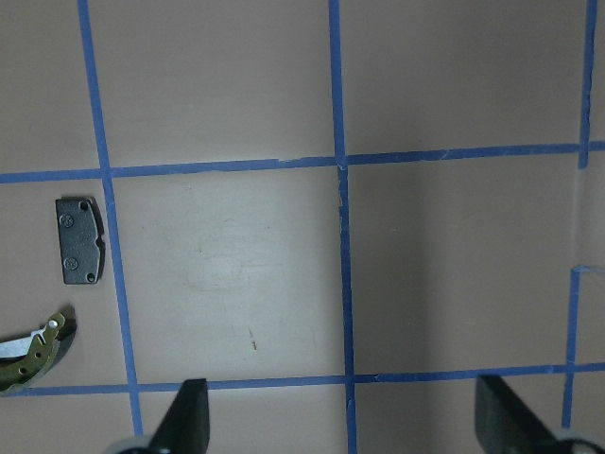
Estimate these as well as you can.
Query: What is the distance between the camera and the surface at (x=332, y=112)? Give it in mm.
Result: 434 mm
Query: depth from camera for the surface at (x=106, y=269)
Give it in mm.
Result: 464 mm
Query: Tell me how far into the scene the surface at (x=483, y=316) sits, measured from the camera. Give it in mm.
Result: 469 mm
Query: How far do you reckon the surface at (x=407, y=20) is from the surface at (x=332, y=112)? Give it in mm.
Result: 111 mm
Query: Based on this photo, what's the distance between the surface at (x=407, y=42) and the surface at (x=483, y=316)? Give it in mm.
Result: 292 mm
